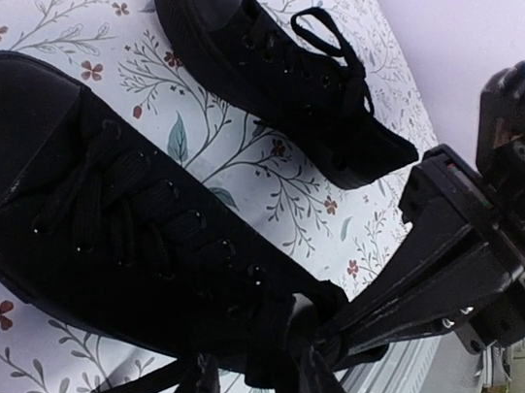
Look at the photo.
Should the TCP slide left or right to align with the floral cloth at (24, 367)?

left

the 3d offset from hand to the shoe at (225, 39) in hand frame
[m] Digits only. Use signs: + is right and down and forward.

(-0.020, -0.094, +0.142)

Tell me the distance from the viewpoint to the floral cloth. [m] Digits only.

0.107

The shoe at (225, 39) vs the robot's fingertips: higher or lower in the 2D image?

higher

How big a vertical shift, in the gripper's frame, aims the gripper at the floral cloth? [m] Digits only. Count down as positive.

+0.027

